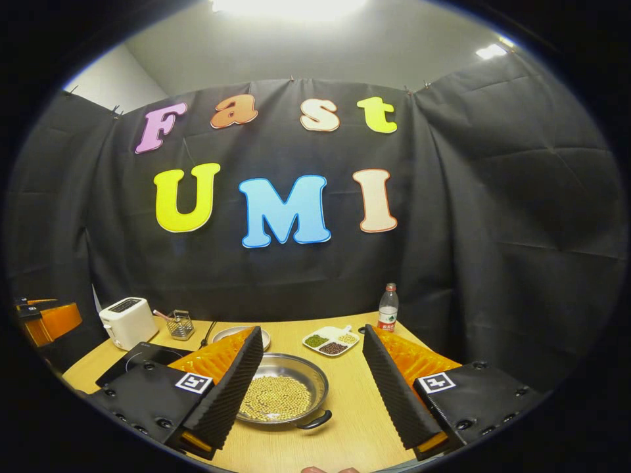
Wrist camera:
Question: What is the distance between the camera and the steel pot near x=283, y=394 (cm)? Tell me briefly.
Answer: The range from the camera to the steel pot near x=283, y=394 is 36.3 centimeters.

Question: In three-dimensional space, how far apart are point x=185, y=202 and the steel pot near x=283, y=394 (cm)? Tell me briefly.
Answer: The vector from point x=185, y=202 to the steel pot near x=283, y=394 has a length of 83.5 centimeters.

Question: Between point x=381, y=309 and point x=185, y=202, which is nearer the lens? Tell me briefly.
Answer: Of point x=381, y=309 and point x=185, y=202, the one nearer the lens is point x=381, y=309.

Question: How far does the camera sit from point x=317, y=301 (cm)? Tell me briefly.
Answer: Looking through the camera, point x=317, y=301 is about 84.9 centimeters away.

